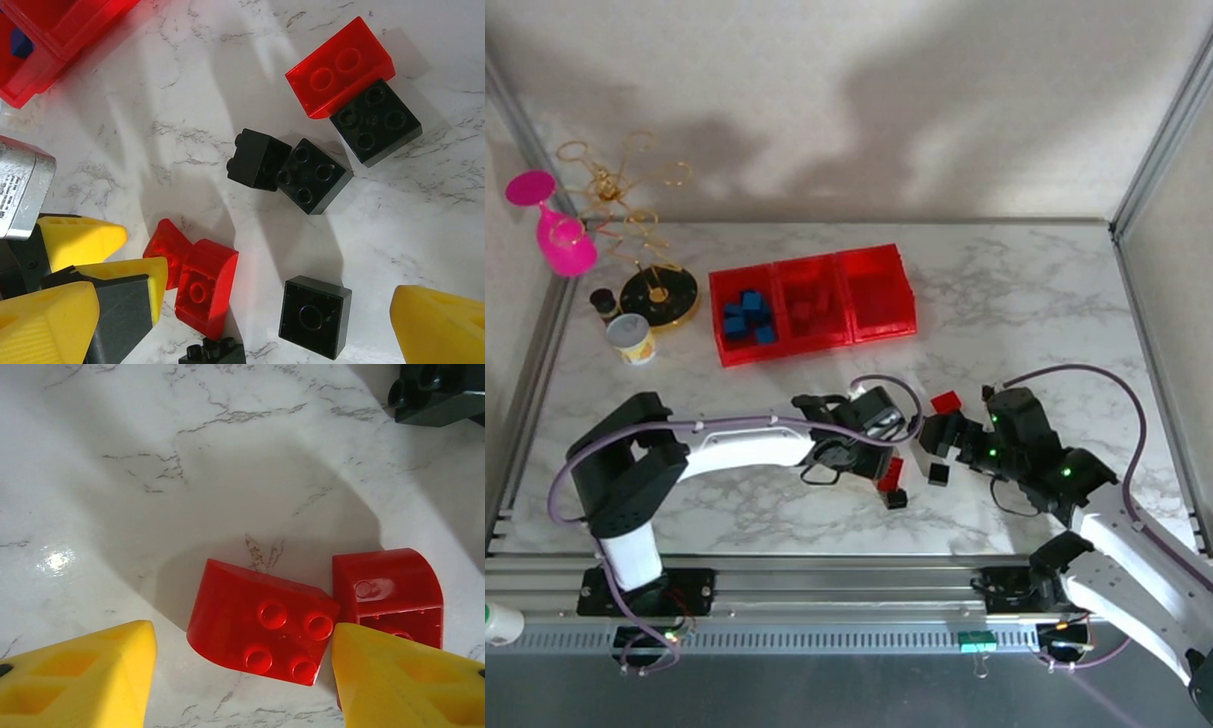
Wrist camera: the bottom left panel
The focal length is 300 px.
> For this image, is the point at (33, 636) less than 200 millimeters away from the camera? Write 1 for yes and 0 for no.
1
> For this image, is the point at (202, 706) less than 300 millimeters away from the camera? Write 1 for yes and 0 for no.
1
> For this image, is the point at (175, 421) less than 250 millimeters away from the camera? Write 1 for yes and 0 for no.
1
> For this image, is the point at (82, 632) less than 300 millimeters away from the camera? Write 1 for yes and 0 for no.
1
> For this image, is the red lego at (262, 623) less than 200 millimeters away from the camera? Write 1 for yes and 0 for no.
1
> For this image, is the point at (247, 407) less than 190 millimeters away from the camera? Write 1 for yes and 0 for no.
1
